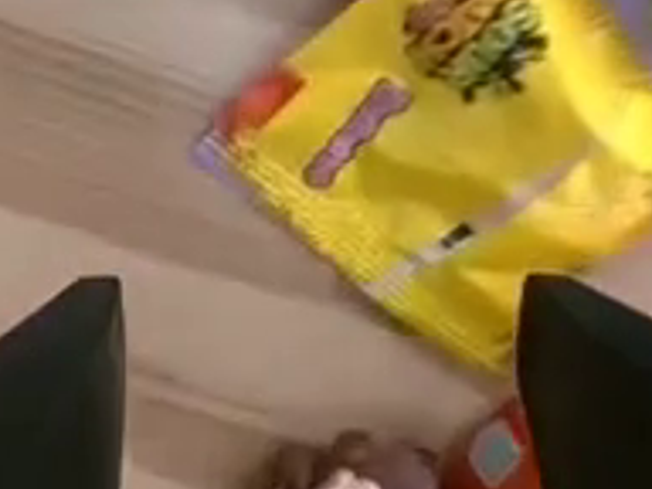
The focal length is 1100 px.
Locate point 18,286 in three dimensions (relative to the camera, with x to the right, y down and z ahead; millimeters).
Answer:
(-56, 8, 199)

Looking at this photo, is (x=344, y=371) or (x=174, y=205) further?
(x=344, y=371)

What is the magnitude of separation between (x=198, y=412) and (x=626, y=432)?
0.460ft

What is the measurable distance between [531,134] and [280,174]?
4.5 cm

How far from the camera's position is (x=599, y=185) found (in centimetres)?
19.7

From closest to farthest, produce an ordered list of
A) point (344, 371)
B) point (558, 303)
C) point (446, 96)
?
point (558, 303)
point (446, 96)
point (344, 371)

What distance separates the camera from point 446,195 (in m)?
0.201

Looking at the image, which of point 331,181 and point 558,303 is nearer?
point 558,303

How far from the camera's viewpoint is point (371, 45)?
186mm

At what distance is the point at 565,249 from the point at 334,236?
41 mm

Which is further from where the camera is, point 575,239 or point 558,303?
point 575,239

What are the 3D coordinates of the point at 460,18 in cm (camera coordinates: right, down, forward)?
(2.2, -3.8, 18.3)

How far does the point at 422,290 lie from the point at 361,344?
1.8cm

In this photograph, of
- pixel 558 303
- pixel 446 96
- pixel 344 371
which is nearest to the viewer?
pixel 558 303

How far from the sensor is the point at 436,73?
188 mm

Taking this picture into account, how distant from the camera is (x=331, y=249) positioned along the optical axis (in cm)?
20.7

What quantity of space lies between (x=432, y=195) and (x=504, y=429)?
52 millimetres

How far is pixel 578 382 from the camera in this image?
0.094m

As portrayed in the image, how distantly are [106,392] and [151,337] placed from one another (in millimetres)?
117

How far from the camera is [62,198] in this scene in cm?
19.4

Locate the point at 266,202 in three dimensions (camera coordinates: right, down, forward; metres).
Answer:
(-0.011, -0.008, 0.202)

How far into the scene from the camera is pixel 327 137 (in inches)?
7.66

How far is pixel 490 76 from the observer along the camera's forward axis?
0.188 meters
